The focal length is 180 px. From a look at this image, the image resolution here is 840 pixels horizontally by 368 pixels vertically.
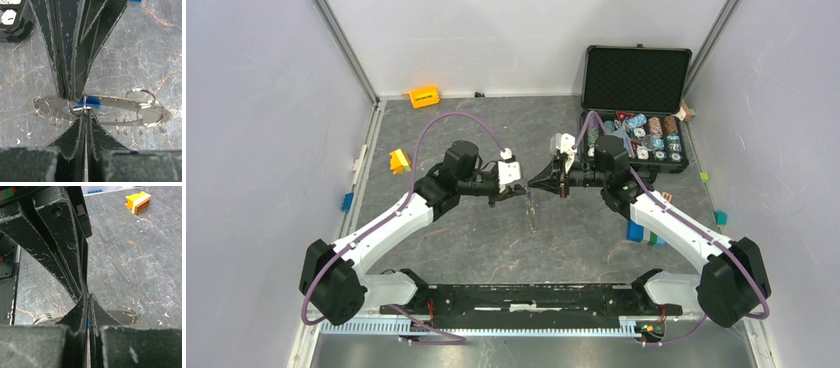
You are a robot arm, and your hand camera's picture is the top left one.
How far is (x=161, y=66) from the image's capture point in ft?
1.167

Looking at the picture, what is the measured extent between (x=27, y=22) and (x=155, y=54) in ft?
0.919

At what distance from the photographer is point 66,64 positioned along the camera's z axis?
98 millimetres

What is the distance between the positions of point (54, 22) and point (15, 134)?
1.063 ft

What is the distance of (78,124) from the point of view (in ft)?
0.363

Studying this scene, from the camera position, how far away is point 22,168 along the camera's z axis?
3.1cm

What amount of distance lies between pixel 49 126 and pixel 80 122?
10.04 inches

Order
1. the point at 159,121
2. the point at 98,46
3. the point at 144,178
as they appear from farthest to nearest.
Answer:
the point at 159,121, the point at 98,46, the point at 144,178

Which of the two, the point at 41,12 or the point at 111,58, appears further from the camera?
the point at 111,58

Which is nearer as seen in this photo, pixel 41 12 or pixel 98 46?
pixel 41 12

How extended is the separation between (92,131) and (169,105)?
10.75 inches

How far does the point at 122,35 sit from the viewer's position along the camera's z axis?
1.276 ft

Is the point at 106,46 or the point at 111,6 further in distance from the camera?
the point at 106,46

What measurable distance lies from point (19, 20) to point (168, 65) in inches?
12.25

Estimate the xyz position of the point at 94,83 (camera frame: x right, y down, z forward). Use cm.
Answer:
(0.7, -1.4, 36.5)

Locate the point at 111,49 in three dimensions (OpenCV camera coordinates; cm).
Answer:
(4.2, -8.8, 38.3)

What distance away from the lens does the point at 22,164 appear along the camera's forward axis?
0.032 metres

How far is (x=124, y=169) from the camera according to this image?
0.031 meters

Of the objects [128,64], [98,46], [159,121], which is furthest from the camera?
[128,64]

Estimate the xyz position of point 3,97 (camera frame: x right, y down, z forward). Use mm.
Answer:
(-189, 14, 388)

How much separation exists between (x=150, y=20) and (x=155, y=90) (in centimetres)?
15.8

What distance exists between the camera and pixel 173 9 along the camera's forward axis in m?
0.389

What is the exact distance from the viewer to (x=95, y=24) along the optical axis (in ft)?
0.381
